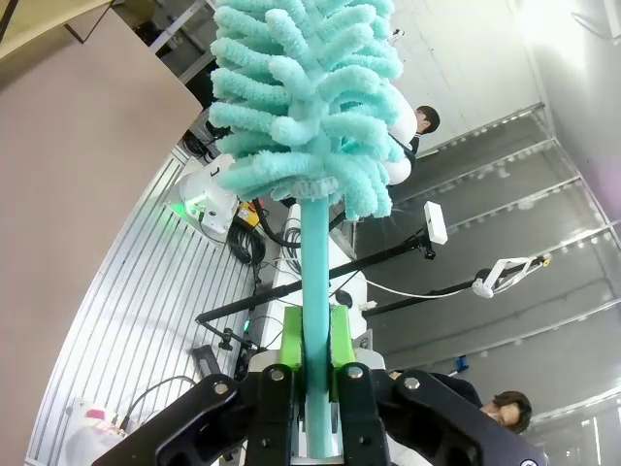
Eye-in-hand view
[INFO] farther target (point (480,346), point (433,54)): Point (433,54).
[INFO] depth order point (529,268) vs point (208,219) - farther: Point (529,268).
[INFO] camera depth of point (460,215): 3.28 meters.
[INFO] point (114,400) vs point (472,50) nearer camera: Point (114,400).
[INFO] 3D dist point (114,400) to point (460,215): 3.31 meters.
